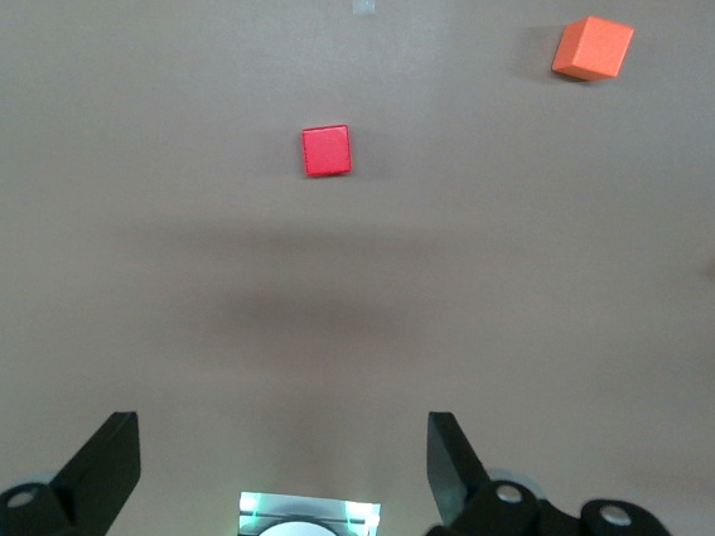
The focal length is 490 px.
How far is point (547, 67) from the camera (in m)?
0.54
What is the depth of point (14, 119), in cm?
55.6
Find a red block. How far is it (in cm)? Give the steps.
Pixel: (327, 145)
Opposite edges: (324, 128), (329, 174)
Apparent span = sqrt((329 - 324)^2 + (174 - 128)^2) = 46 px
Actual span ≈ 5.0 cm
Depth = focal length * actual span / apparent span = 490 * 5.0 / 46 = 53.3 cm
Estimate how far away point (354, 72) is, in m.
0.54
